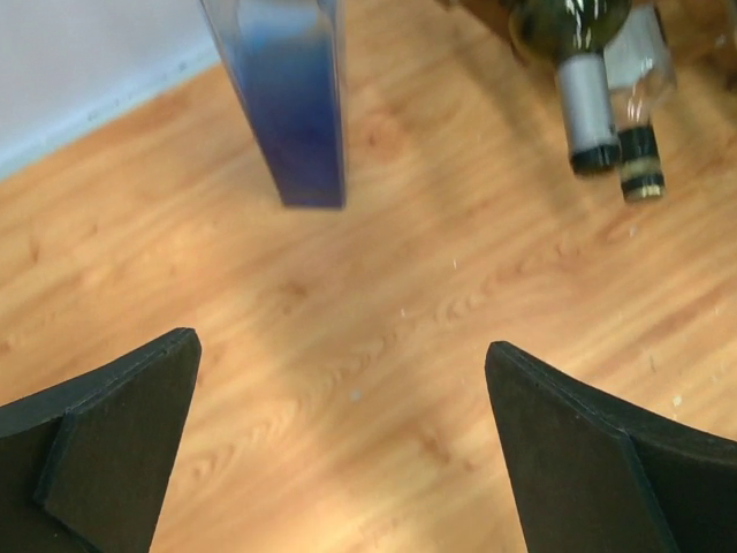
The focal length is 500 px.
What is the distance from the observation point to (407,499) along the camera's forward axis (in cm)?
41.1

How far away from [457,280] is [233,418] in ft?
0.758

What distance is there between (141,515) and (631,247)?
1.514 ft

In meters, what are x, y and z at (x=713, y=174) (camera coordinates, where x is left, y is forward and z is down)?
(-0.320, 0.475, -0.094)

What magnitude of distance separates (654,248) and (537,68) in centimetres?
20.3

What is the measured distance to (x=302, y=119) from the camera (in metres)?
0.300

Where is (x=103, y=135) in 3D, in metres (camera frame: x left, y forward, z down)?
(0.260, 0.471, -0.138)

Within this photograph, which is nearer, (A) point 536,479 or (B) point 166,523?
(A) point 536,479

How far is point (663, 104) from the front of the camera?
0.489 meters

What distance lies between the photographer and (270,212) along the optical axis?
45.9cm

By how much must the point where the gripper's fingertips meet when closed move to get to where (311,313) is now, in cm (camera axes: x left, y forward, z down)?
(4.3, 29.2, 1.3)

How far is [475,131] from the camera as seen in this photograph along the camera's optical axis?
18.87 inches

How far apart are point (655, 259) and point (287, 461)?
0.371 m

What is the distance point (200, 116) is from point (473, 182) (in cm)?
27.0

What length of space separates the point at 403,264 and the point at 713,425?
0.963 ft

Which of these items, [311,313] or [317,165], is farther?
[311,313]

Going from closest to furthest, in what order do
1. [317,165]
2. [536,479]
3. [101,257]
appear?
[536,479] → [317,165] → [101,257]

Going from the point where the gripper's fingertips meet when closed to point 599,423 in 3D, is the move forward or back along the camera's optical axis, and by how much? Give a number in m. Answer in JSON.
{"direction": "back", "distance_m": 0.063}

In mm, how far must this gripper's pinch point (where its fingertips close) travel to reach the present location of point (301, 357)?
293

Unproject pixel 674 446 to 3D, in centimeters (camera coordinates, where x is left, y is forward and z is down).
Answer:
(-4.4, 7.3, 2.5)

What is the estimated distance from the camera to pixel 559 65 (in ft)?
1.047

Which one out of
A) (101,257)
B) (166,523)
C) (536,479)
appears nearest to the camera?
(536,479)

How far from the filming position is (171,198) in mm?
460

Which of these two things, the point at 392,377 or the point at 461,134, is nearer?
the point at 392,377

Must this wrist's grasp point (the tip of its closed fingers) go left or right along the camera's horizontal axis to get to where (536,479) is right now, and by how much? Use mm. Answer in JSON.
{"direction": "right", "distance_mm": 45}

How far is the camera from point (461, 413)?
1.399 ft

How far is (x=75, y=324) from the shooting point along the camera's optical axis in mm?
434
